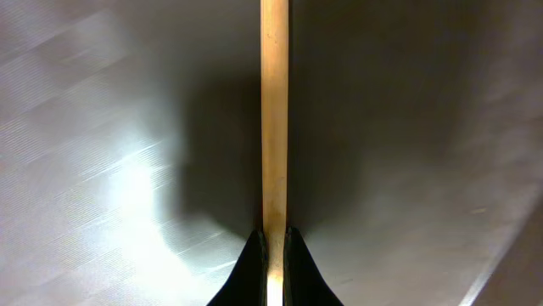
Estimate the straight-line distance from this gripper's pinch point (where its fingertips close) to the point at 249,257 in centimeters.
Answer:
2.4

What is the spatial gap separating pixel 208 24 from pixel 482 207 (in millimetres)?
118

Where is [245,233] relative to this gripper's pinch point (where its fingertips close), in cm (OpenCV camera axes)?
(-0.8, -0.6, 0.3)

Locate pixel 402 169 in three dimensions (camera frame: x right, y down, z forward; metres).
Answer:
(0.047, 0.006, 0.097)

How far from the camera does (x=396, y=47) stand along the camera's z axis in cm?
8.4

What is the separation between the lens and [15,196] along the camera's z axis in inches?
3.42

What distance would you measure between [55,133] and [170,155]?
0.113ft

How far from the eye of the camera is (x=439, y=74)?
0.088 metres

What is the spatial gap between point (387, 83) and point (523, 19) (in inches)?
1.81

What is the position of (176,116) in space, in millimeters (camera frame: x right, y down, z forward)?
(-28, -11, 84)

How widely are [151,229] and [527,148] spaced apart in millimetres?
137

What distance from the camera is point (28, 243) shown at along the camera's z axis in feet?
0.301

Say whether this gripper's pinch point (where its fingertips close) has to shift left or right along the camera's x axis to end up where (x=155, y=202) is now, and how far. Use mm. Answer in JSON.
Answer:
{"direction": "left", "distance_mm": 38}

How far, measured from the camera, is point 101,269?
9.7 centimetres

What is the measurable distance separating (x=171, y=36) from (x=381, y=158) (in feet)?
0.251

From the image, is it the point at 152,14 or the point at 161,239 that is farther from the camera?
the point at 161,239

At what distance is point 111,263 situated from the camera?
0.318 feet

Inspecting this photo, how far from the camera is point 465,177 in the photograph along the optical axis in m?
0.100

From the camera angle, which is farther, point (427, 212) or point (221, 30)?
point (427, 212)

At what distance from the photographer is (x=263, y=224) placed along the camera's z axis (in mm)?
94

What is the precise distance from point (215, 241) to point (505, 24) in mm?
118

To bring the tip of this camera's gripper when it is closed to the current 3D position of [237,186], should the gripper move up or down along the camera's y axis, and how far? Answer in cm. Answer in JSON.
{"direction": "up", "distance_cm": 2.3}

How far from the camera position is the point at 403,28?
0.270 ft

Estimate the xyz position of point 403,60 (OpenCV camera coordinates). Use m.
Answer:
(0.042, -0.028, 0.085)
